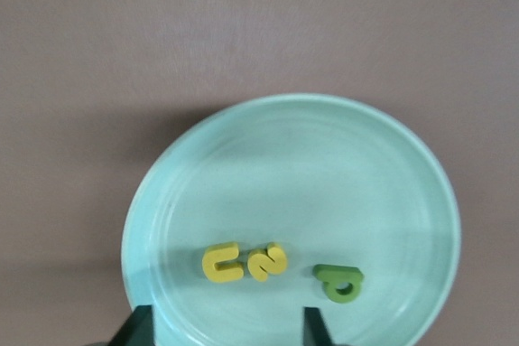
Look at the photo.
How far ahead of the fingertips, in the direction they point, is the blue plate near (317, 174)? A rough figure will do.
6 cm.
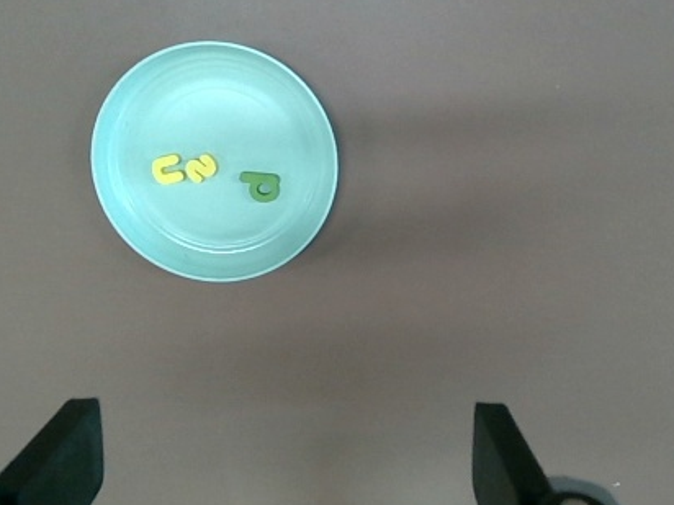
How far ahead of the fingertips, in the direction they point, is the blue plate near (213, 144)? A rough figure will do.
37 cm.
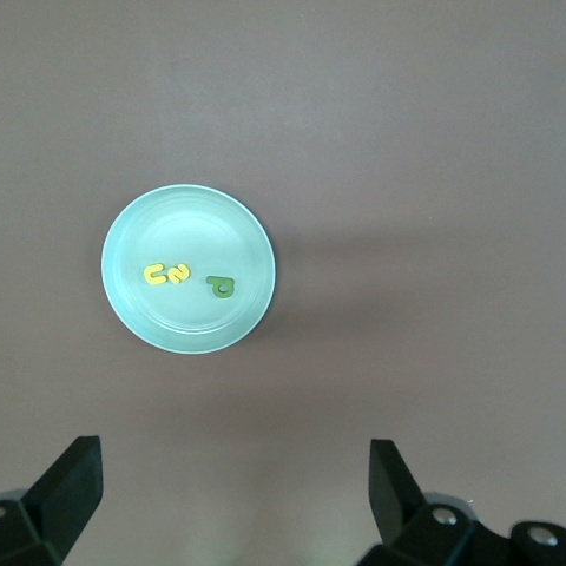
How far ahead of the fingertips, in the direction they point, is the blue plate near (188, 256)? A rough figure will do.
38 cm.
